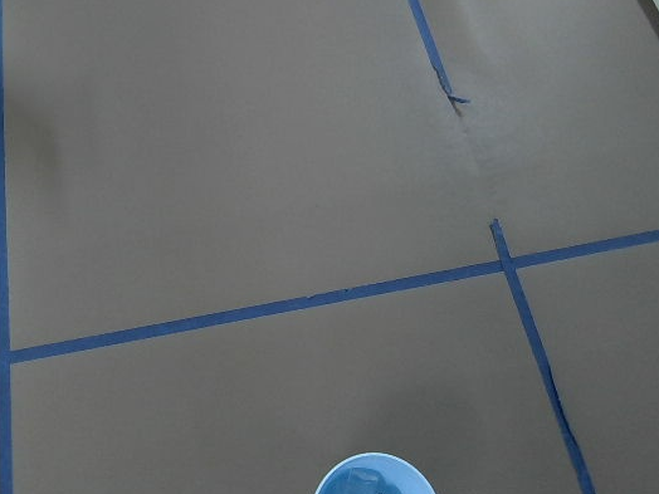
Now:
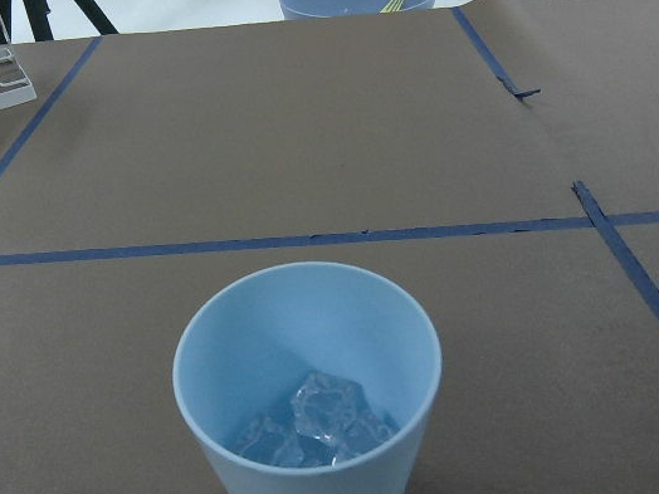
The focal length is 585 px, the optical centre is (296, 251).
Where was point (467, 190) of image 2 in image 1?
[415, 236]
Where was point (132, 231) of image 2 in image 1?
[163, 303]
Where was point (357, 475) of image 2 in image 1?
out of view
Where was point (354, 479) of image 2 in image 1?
out of view
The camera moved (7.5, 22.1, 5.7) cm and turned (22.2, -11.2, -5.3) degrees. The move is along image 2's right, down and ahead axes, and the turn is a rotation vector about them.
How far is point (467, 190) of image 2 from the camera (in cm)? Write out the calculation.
Match in image 1: (415, 236)
Lens distortion: small
Corrected for the turn = (415, 236) rotated by (-22.2, 11.2, 5.3) degrees = (546, 499)
Parallax in y = 499 - 190 = 309 px
Pixels from centre = 499 - 251 = 248 px
Depth = (focal length * move down - pixels from centre * move ahead) / parallax = (585 * 22.1 - 248 * 5.7) / 309 = (12928.5 - 1413.6) / 309 = 11514.9 / 309 = 37.3 cm
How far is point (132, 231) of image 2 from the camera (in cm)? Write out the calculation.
Match in image 1: (163, 303)
Lens distortion: small
Corrected for the turn = (163, 303) rotated by (-22.2, 11.2, 5.3) degrees = (257, 539)
Parallax in y = 539 - 231 = 308 px
Pixels from centre = 539 - 251 = 288 px
Depth = (focal length * move down - pixels from centre * move ahead) / parallax = (585 * 22.1 - 288 * 5.7) / 308 = (12928.5 - 1641.6) / 308 = 11286.9 / 308 = 36.6 cm
